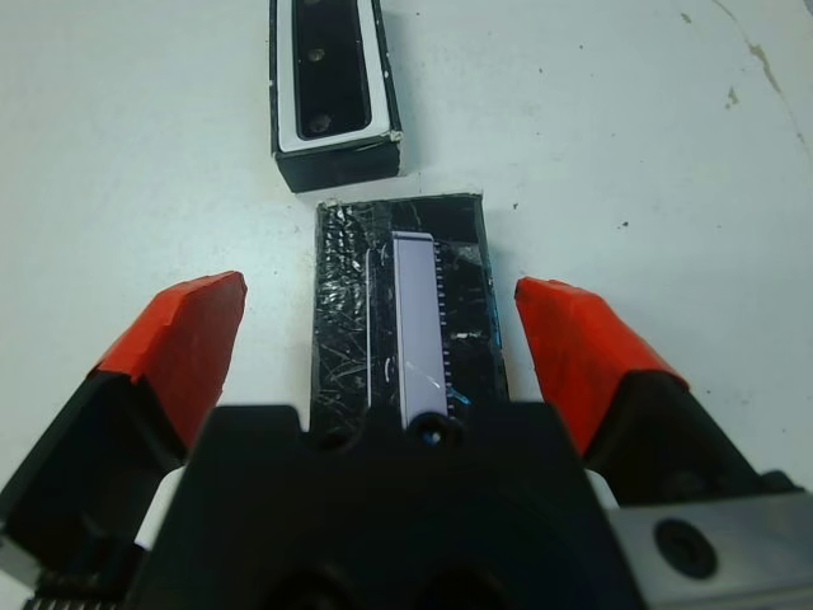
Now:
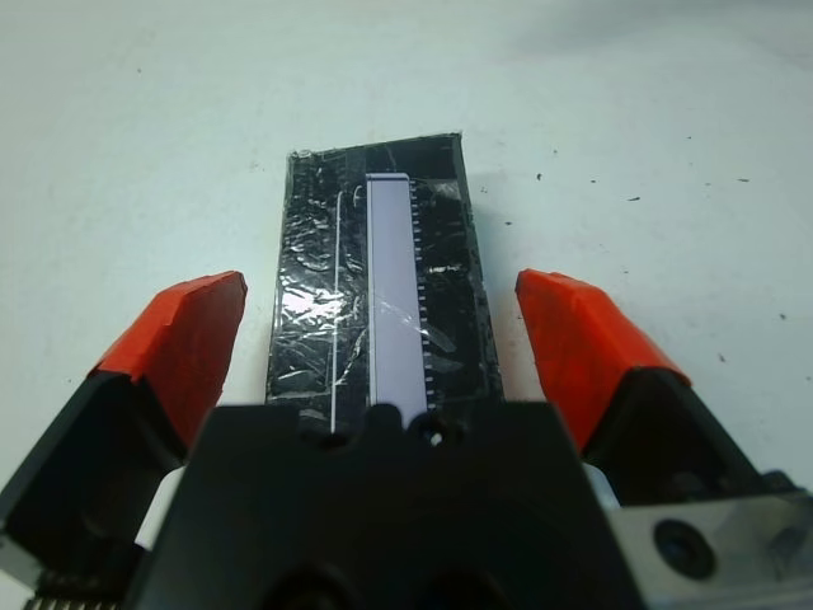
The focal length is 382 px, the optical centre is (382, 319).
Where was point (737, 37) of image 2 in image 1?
out of view
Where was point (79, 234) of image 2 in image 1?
[115, 44]
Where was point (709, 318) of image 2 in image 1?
[518, 34]
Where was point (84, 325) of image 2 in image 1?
[131, 92]
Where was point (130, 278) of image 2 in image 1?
[157, 62]
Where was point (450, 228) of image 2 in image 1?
moved
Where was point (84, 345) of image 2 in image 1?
[133, 102]
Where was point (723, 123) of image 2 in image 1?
out of view
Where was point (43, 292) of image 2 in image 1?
[97, 80]
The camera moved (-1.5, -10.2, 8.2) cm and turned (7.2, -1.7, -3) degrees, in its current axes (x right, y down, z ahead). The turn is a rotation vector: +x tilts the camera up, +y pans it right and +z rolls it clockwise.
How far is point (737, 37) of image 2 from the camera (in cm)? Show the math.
Same point in image 1: out of view, so can't triangulate
Depth ≈ 14.4 cm
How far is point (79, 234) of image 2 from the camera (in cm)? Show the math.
Same point in image 1: (115, 44)
Lens distortion: small
With the camera's turn undone = (115, 44) rotated by (-7.2, 1.7, 3) degrees = (163, 104)
Disparity in y = 104 - 234 = -130 px
Pixels from centre = 104 - 319 = -215 px
Depth = (focal length · move down - pixels from centre · move ahead) / disparity = (382 · (-10.2) - (-215) · 8.2) / (-130) = (-3896.4 - (-1763)) / (-130) = -2133.4 / (-130) = 16.4 cm
